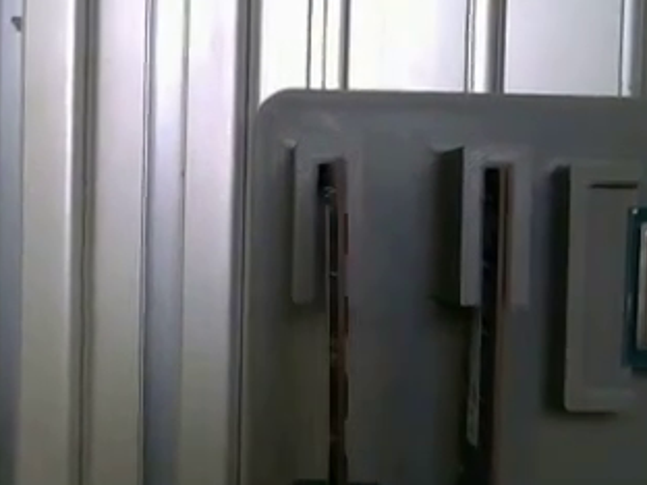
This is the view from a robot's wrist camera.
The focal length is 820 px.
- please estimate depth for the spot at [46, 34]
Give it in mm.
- It's about 196 millimetres away.
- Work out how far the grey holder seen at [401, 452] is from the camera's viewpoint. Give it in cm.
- The camera is 19.9 centimetres from the grey holder seen at [401, 452].
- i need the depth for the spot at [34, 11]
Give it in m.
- 0.196 metres, roughly.
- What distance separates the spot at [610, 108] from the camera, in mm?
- About 201 millimetres.
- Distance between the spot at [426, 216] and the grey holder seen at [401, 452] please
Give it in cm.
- My estimate is 5.7 centimetres.
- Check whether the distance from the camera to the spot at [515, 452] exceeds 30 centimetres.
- no
